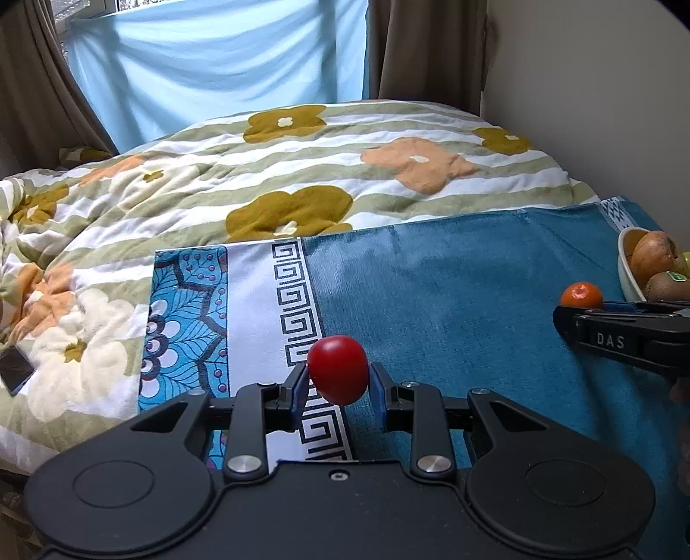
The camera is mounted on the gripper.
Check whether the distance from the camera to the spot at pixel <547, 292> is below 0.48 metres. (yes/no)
Yes.
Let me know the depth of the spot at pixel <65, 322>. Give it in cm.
46 centimetres from the camera.
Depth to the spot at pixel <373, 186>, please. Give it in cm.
The spot at pixel <373, 186> sits about 67 centimetres away.
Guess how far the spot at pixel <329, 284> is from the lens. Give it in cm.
24 centimetres from the camera.
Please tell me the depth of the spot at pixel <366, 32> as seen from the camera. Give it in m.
The spot at pixel <366, 32> sits about 1.03 metres away.
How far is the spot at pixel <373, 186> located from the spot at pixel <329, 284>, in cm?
About 50 centimetres apart.
